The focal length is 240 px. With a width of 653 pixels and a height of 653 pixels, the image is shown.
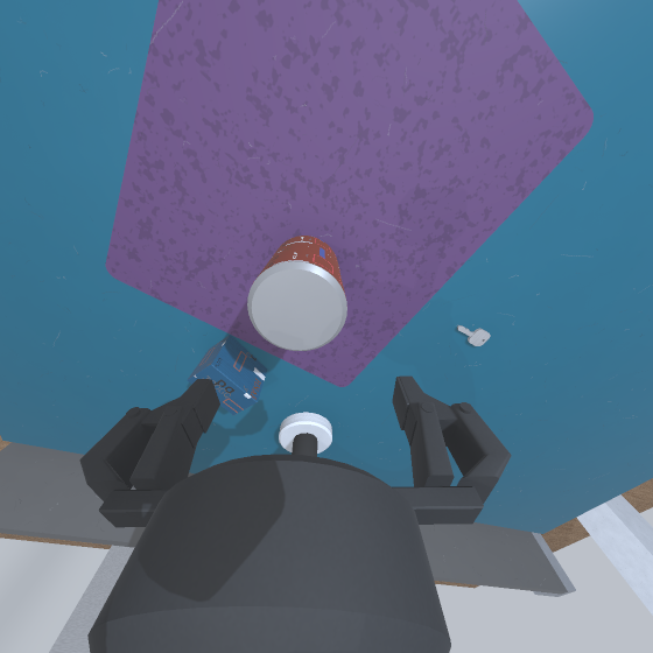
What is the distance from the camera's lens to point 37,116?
19.8 cm

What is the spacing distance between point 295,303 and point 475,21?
250 millimetres

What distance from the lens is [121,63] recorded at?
18.4cm

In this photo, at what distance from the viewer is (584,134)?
0.21 m

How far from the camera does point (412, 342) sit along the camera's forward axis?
321 mm

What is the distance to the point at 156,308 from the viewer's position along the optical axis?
28.9cm

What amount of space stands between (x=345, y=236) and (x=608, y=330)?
37.9 cm

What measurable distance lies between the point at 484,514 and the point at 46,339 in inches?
36.54

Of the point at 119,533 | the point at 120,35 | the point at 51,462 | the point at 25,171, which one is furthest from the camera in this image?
the point at 51,462

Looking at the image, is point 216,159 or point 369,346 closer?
point 216,159

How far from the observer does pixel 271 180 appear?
224 millimetres

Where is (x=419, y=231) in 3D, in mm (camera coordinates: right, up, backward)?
(98, 101, -249)

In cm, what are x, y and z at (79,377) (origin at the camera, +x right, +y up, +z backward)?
(-35.7, -7.3, -34.1)

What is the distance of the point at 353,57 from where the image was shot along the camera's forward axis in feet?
0.60

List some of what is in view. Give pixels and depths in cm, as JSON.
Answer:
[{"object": "can", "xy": [299, 296], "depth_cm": 16.6}, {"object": "box", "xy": [232, 374], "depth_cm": 27.4}, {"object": "key", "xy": [475, 336], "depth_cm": 31.4}]

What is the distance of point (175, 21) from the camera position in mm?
173

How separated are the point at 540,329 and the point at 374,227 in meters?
0.27
